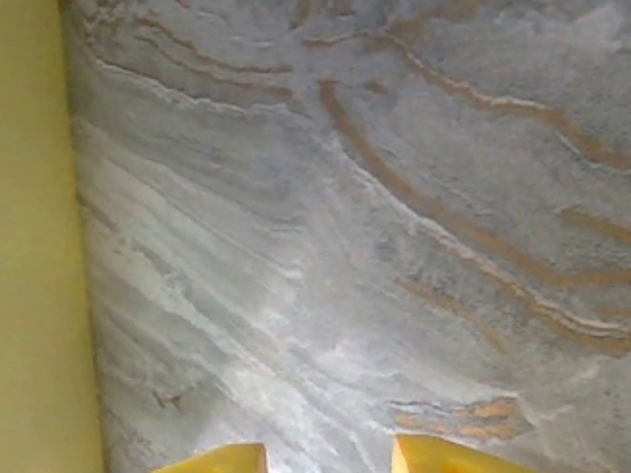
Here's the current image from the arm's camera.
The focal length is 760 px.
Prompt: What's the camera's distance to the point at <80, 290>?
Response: Its depth is about 7.2 inches.

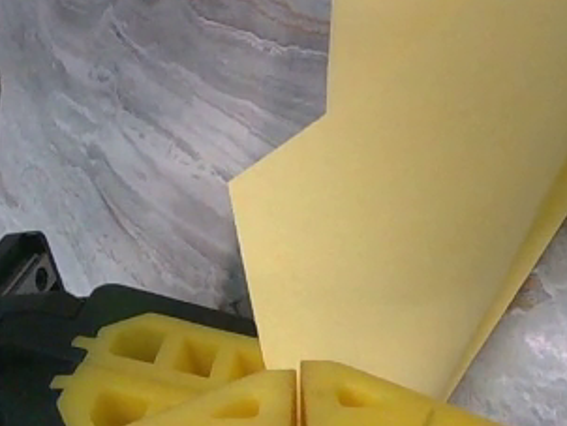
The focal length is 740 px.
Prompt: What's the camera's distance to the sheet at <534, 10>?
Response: Its depth is about 4.2 inches.

